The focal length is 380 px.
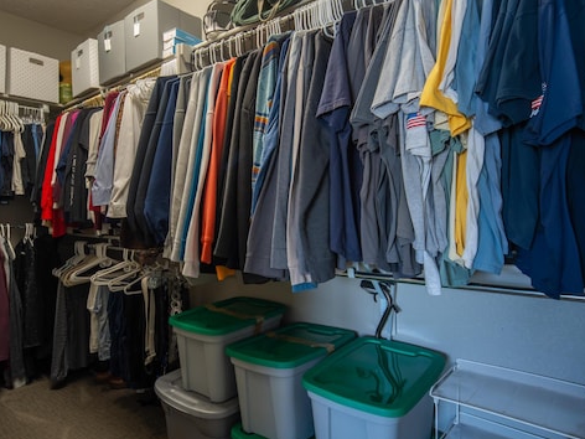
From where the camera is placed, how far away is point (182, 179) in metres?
1.39

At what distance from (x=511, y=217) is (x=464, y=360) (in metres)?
0.79

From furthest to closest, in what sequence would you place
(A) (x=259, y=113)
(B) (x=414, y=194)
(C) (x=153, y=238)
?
(C) (x=153, y=238)
(A) (x=259, y=113)
(B) (x=414, y=194)

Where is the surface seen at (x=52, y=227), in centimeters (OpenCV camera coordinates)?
(-160, 5, 242)

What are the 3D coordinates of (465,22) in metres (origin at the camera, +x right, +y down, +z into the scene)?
(0.41, -0.47, 0.94)

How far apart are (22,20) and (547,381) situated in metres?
4.19

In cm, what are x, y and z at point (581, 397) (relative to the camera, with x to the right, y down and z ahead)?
(85, 53, 125)

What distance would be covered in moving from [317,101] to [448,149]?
39 centimetres

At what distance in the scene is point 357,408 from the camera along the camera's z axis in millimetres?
1186

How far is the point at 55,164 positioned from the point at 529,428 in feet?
8.64

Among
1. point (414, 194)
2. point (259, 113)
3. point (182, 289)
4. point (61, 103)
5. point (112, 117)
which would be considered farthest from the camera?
point (61, 103)

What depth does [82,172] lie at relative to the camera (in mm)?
2081

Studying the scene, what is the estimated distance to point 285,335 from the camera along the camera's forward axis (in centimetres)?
170

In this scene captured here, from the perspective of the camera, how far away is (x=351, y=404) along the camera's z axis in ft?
3.91

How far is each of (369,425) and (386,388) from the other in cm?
13

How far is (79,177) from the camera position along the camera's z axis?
6.84 feet

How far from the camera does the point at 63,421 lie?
2.15m

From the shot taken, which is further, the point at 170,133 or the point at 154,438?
the point at 154,438

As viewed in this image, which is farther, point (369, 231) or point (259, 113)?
point (259, 113)

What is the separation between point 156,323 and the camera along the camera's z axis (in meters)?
2.17

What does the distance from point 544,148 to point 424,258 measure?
1.15 feet

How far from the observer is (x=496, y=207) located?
3.02 ft

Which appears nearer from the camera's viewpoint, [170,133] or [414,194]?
[414,194]
